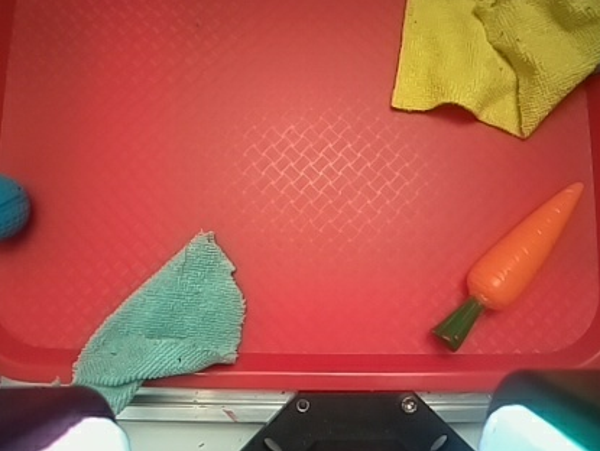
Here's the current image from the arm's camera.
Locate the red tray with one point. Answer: 284,151
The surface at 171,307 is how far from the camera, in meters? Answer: 0.312 m.
